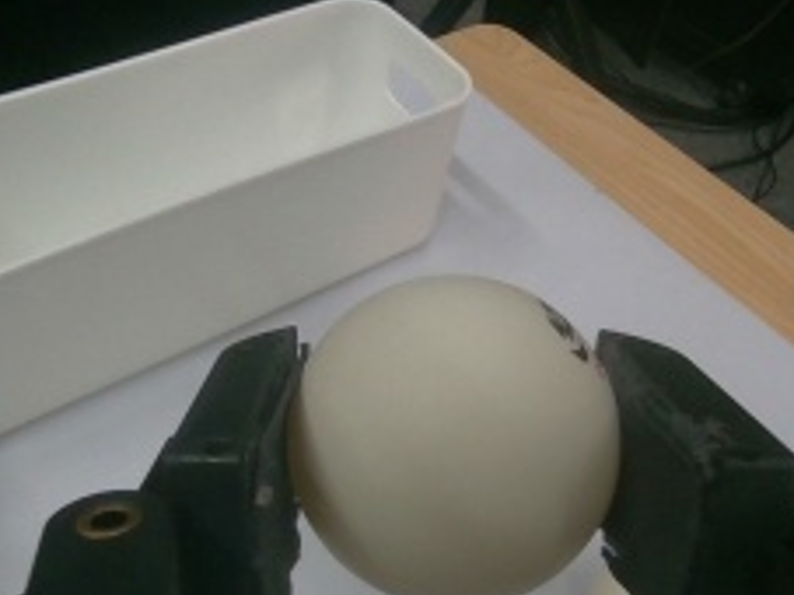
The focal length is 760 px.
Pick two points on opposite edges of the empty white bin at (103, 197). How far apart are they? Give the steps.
Real size ≈ 12.5 cm
Opposite edges: (67, 77), (189, 349)
Size in pixels = √((189 − 67)² + (349 − 77)²) = 298 px
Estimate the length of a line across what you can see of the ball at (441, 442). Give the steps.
Real size ≈ 3.7 cm
Opposite edges: (295, 442), (617, 442)
Size in pixels = 617 − 295 = 322 px
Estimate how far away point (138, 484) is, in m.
0.313
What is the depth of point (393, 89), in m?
0.399
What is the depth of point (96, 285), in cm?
28.3
